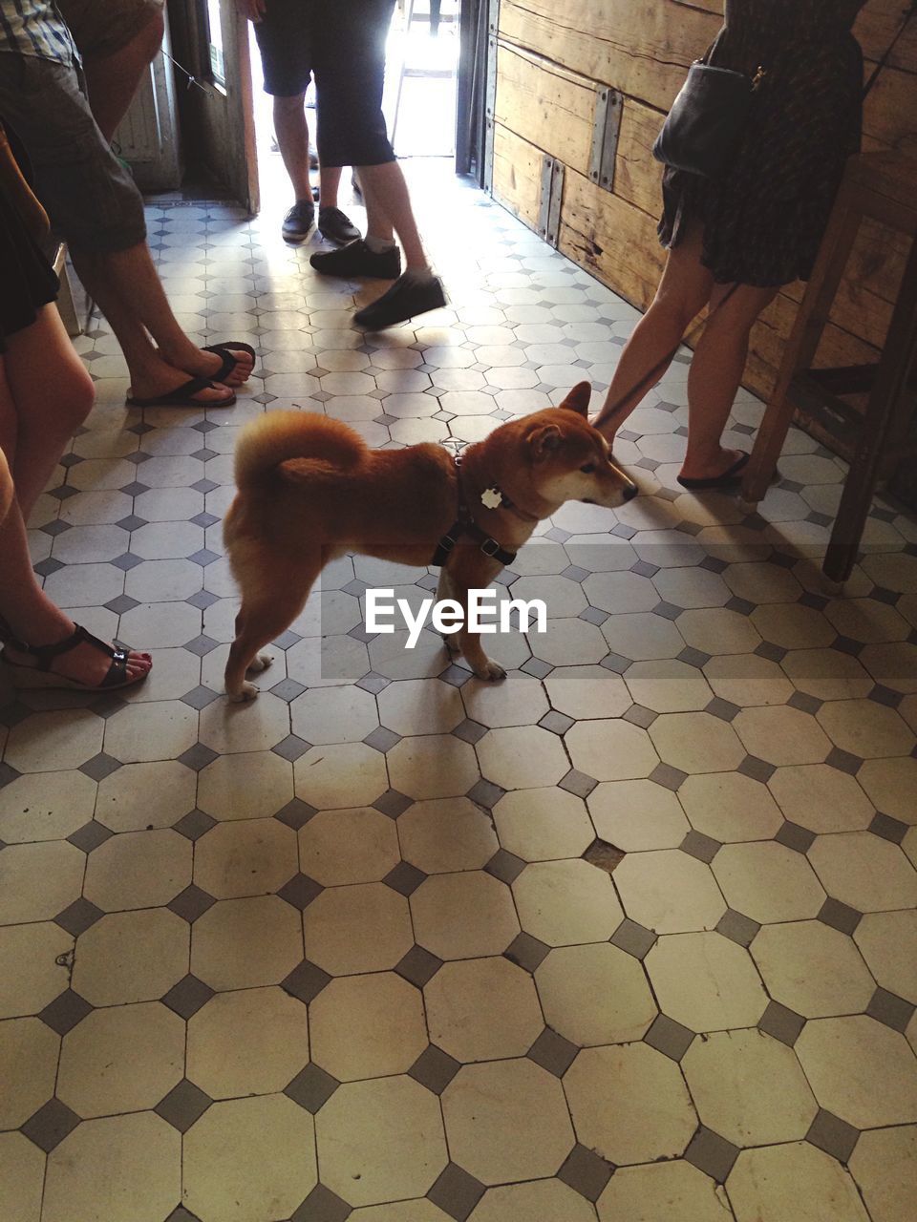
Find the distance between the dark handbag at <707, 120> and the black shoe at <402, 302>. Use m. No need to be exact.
1.1 m

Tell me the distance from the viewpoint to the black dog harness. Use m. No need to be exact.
2.1 m

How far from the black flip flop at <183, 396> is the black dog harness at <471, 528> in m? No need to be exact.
1.1 m

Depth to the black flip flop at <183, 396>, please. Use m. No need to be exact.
2.9 m

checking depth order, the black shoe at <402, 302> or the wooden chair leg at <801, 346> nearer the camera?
the wooden chair leg

